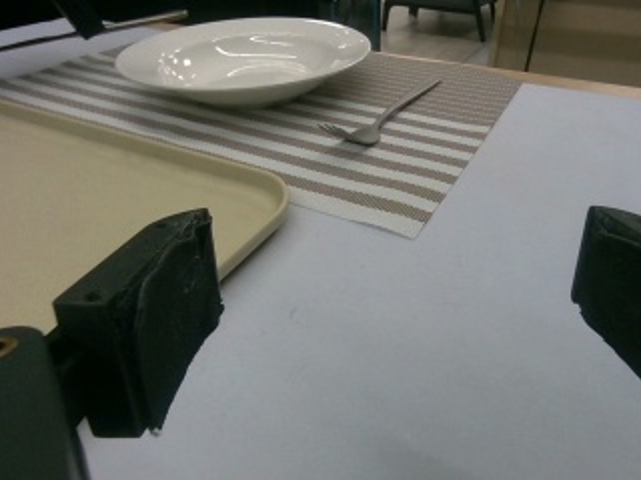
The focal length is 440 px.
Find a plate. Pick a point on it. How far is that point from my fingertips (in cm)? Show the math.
Where the fingertips would meet: pixel (400, 265), depth ≈ 11.2 cm
Plate: pixel (247, 63), depth ≈ 42.9 cm
Forward = object depth - fingertip depth = 42.9 - 11.2 = 31.7 cm
Right of the fingertips ≈ -12.6 cm
Down from the fingertips ≈ -18.2 cm
Distance = √(forward² + right² + down²) = √(31.7² + (-12.6)² + (-18.2)²) = 38.7 cm
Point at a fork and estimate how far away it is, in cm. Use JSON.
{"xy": [365, 135], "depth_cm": 31.6}
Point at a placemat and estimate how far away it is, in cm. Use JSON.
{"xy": [379, 185], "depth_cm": 26.6}
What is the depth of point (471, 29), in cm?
350.6
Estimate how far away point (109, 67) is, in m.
0.451
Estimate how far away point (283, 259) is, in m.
0.215
